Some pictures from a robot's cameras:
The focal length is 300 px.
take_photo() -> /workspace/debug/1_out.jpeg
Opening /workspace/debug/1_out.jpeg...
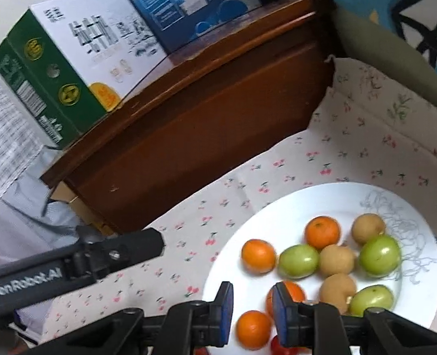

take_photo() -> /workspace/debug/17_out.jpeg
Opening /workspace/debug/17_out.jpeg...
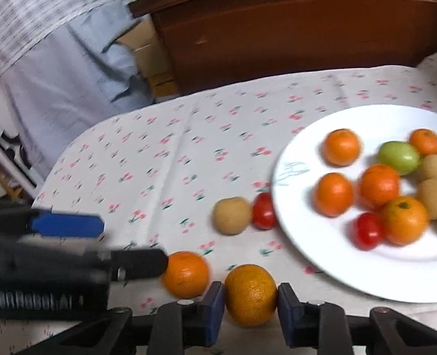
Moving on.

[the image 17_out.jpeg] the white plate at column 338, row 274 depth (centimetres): 15.8
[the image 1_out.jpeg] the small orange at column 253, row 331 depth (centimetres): 19.6
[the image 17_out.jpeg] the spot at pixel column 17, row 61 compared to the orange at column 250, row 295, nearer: orange at column 250, row 295
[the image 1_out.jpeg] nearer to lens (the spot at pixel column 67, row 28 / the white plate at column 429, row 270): white plate at column 429, row 270
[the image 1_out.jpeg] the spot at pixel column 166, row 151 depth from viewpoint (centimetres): 42.8
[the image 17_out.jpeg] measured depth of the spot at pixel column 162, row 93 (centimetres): 66.6
